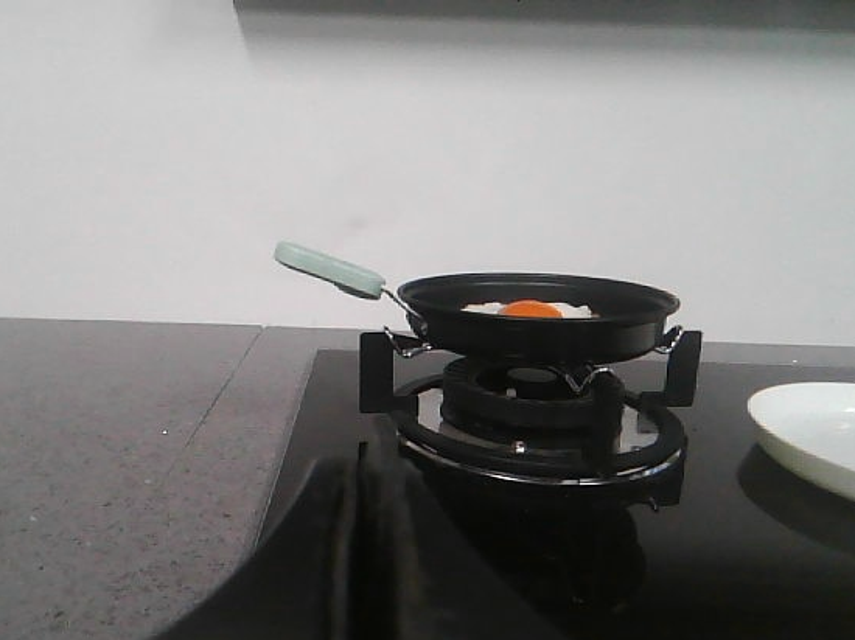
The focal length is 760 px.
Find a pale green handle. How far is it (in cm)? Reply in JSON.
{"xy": [362, 283], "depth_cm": 42.5}
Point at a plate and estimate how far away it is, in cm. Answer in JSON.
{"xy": [812, 423], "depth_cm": 48.5}
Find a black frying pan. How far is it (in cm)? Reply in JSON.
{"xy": [625, 330], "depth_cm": 39.5}
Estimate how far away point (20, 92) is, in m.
0.702
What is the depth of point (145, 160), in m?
0.717
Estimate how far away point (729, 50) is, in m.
0.684
